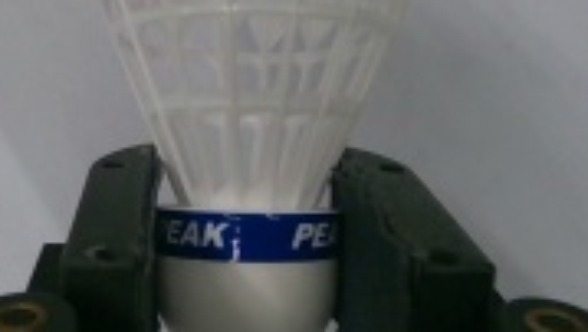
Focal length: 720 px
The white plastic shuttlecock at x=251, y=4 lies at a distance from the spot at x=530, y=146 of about 11.5 centimeters.
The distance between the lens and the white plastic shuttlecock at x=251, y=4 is 6.8 centimeters.
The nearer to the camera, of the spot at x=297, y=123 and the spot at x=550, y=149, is the spot at x=297, y=123.
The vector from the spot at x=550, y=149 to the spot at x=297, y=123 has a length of 11.0 centimeters.
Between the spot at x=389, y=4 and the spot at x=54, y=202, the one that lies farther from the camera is the spot at x=54, y=202.
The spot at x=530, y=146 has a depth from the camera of 16.9 centimeters.
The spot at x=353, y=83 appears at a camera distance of 7.7 centimeters.
